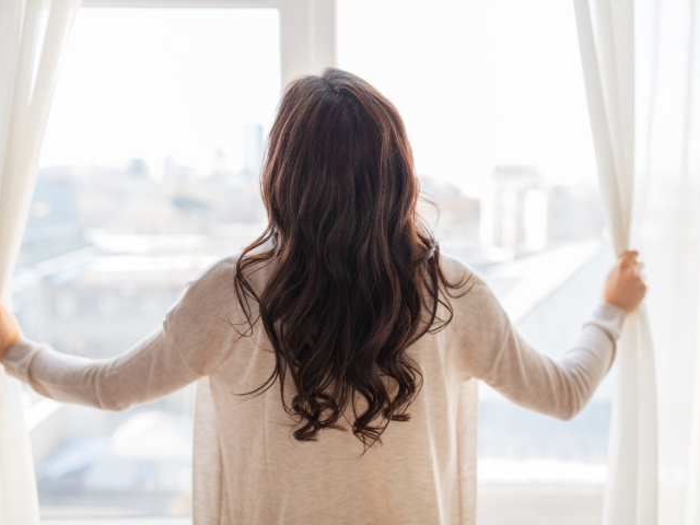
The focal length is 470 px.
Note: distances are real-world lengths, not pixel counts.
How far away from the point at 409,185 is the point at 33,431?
1260 mm

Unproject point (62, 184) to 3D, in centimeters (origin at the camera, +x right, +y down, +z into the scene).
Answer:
(-76, -21, 125)

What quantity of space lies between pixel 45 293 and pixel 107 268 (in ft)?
0.60

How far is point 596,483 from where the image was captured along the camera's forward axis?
1.41m

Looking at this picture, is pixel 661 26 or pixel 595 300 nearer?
pixel 661 26

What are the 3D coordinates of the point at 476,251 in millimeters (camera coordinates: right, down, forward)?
(354, -32, 1320)

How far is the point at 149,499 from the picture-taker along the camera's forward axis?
1365 mm

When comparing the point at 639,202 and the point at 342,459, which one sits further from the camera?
the point at 639,202

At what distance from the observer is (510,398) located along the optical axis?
3.13 feet

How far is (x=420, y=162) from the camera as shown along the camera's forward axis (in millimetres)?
1245

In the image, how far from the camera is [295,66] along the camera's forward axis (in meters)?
1.16

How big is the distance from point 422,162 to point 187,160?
622mm

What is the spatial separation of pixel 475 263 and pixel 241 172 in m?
0.69

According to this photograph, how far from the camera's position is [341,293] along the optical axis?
0.78 meters

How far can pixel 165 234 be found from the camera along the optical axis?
1.28 m

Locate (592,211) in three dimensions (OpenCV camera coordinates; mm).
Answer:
(665, -140, 1291)

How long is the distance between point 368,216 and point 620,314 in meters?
0.69

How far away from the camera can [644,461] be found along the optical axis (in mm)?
1058

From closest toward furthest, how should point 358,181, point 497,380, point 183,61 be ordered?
point 358,181 → point 497,380 → point 183,61

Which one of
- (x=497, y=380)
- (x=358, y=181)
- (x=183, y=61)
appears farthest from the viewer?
(x=183, y=61)

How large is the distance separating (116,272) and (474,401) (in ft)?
3.25

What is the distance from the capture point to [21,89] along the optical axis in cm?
101

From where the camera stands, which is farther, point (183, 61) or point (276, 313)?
point (183, 61)
